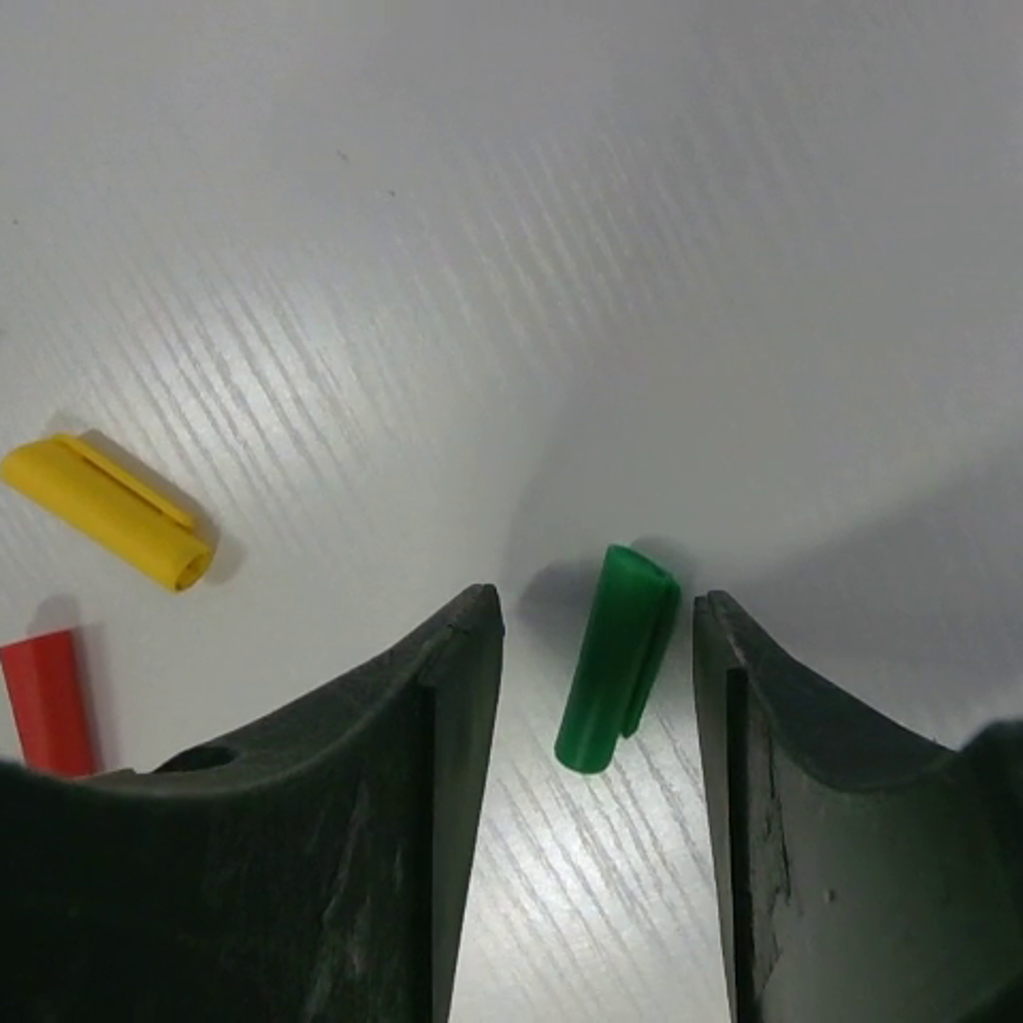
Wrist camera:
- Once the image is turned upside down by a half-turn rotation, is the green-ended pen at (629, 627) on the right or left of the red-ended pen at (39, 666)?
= left
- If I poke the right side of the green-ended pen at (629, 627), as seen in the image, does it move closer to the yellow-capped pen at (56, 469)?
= yes
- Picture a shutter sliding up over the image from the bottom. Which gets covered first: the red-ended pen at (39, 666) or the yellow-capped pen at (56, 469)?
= the red-ended pen
